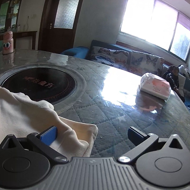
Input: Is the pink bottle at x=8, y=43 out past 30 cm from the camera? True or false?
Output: true
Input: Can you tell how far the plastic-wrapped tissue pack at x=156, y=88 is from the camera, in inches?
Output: 13.8 in
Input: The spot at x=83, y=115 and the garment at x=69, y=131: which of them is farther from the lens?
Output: the spot at x=83, y=115
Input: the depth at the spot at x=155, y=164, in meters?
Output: 0.044 m
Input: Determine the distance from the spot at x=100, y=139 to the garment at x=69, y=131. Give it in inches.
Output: 2.2 in
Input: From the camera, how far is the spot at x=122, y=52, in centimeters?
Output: 164.7 cm
